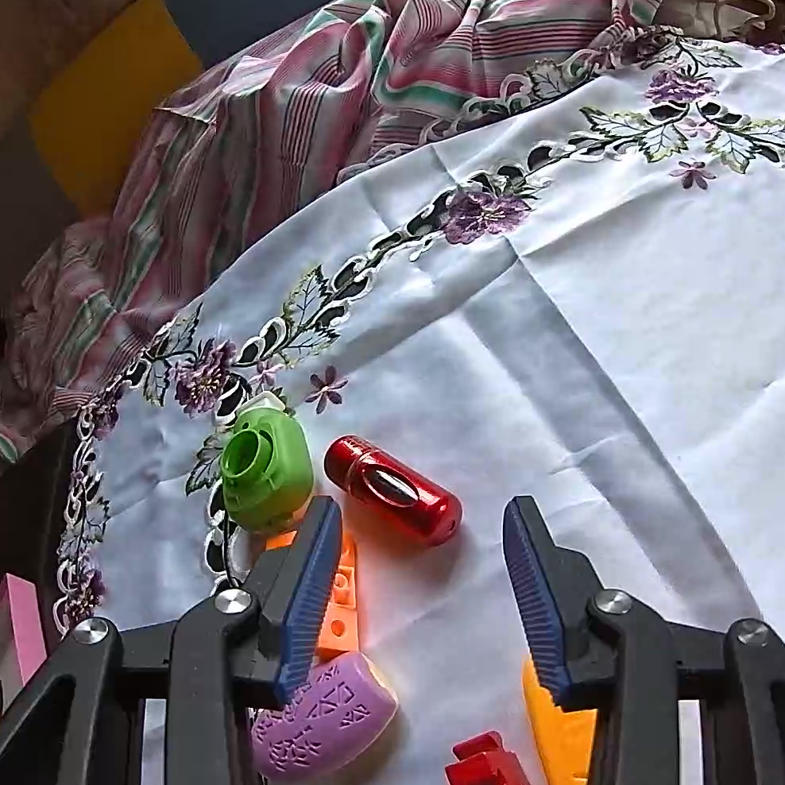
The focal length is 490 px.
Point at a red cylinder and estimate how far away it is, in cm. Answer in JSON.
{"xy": [373, 476], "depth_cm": 20.8}
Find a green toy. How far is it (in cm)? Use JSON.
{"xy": [266, 465], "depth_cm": 22.2}
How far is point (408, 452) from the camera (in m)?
0.233
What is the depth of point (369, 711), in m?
0.148
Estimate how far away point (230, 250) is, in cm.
52.5
